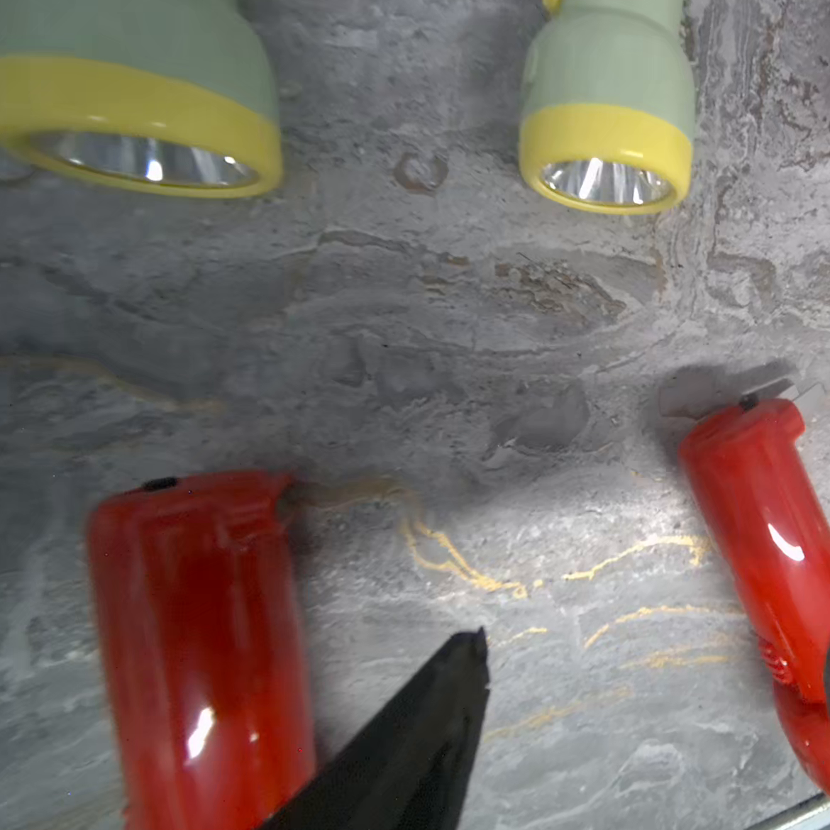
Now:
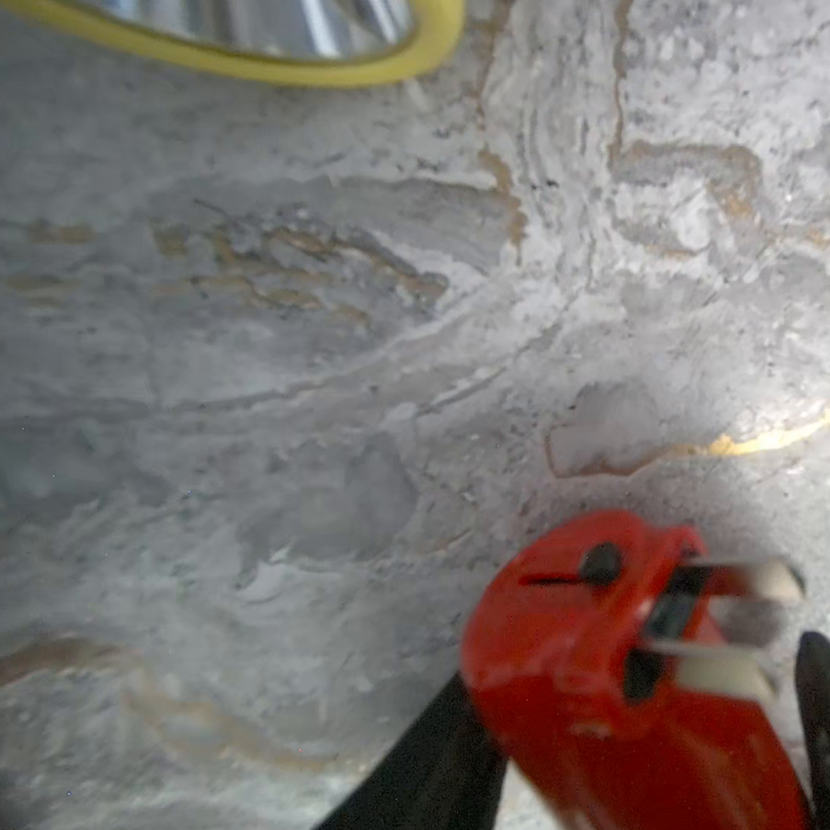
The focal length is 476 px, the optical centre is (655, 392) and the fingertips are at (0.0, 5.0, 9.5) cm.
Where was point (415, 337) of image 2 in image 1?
[604, 331]
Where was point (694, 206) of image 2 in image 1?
[744, 284]
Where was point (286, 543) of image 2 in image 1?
[515, 435]
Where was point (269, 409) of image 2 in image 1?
[525, 359]
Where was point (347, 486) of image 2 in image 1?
[554, 406]
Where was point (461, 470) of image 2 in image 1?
[613, 405]
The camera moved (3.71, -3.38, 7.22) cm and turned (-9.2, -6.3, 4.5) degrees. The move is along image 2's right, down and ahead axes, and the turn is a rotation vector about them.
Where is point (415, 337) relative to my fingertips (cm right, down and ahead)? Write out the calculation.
Same point in image 1: (604, 331)
Lens distortion: small
Corrected for the turn = (604, 331) rotated by (9.2, 6.3, -4.5) degrees = (648, 254)
Disparity in x = 648 - 415 = 233 px
Pixels from centre = 648 - 655 = -7 px
Depth = (focal length * move right - pixels from centre * move ahead) / disparity = (476 * 3.71 - (-7) * 7.22) / 233 = (1765.96 - (-50.54)) / 233 = 1816.5 / 233 = 7.8 cm
Right of the camera = (x - centre x) * depth / focal length = (415 - 655) * 7.8 / 476 = -3.9 cm
Down from the camera = (y - centre y) * depth / focal length = (337 - 392) * 7.8 / 476 = -0.9 cm
From the fingertips = (right, down, depth) - fingertips = (-3.9, -0.9, 7.8) - (0.0, 5.0, 9.5) = (-3.9, -5.9, -1.7) cm
Would the fingertips close on that exact spot? no
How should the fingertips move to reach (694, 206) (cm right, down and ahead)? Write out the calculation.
Same point in image 1: (744, 284)
Lens distortion: small
Corrected for the turn = (744, 284) rotated by (9.2, 6.3, -4.5) degrees = (793, 186)
Disparity in x = 793 - 694 = 99 px
Pixels from centre = 793 - 655 = 138 px
Depth = (focal length * move right - pixels from centre * move ahead) / disparity = (476 * 3.71 - 138 * 7.22) / 99 = (1765.96 - 996.36) / 99 = 769.6 / 99 = 7.8 cm
Right of the camera: about 0.6 cm
Down from the camera: about -2.8 cm
From the fingertips = (right, down, depth) - fingertips = (0.6, -2.8, 7.8) - (0.0, 5.0, 9.5) = (0.6, -7.8, -1.7) cm
Would the fingertips close on that exact spot? no
